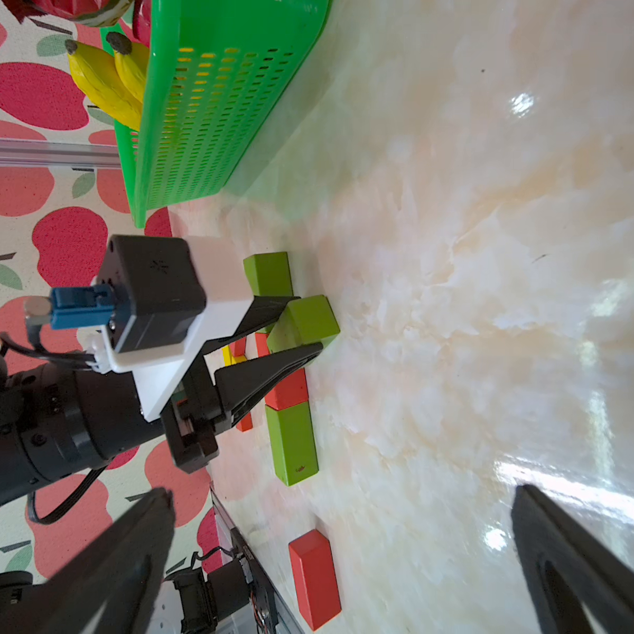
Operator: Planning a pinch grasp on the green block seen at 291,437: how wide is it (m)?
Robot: Probably around 0.036 m.
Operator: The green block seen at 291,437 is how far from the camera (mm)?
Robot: 295 mm from the camera.
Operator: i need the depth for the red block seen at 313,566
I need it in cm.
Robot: Somewhere near 30.2 cm.
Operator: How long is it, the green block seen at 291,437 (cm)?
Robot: My estimate is 5.9 cm.
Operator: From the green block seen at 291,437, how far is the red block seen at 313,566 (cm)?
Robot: Around 10.7 cm, point to point.
